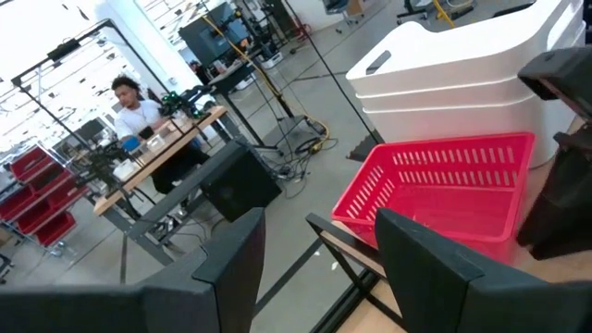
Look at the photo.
Hey, is the white basket at (440, 69) within 10 centimetres of your fingertips right now? True or false?
Answer: False
